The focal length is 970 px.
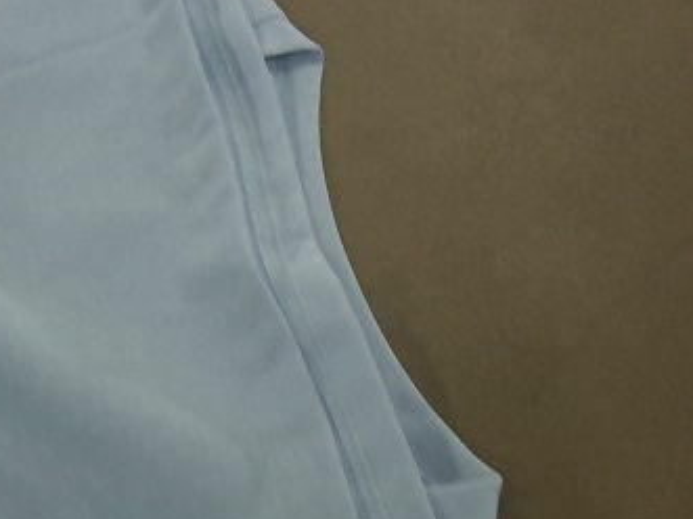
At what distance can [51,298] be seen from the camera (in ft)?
1.010

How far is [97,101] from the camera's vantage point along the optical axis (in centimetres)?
34.7

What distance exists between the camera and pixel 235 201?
1.053ft

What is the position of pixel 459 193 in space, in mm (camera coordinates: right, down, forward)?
(36, -21, 316)

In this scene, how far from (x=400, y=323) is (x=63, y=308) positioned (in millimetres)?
108

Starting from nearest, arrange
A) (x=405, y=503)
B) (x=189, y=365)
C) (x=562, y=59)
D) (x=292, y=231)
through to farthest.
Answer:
(x=405, y=503), (x=189, y=365), (x=292, y=231), (x=562, y=59)

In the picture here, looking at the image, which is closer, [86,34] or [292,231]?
[292,231]

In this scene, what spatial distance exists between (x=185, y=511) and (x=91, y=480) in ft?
0.101

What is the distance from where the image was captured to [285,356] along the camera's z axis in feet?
0.953

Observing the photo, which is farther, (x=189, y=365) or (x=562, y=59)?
(x=562, y=59)

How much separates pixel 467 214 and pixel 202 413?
104 millimetres

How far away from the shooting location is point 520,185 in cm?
31.6

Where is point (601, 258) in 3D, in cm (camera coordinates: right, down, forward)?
(7.6, 0.0, 30.1)

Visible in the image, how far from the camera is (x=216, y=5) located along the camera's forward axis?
366mm

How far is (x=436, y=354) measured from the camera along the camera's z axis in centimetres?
28.9

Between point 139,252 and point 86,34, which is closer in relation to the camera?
point 139,252

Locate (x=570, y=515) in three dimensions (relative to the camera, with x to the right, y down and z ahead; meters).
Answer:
(0.060, 0.069, 0.262)

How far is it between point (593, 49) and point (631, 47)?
0.012 meters

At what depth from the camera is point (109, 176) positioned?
12.99 inches

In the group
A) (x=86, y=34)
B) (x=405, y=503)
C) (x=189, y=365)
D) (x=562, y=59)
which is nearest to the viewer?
(x=405, y=503)

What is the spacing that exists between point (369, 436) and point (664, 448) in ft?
0.261

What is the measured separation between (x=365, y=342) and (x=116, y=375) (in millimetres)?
77

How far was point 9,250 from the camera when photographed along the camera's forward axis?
12.54 inches
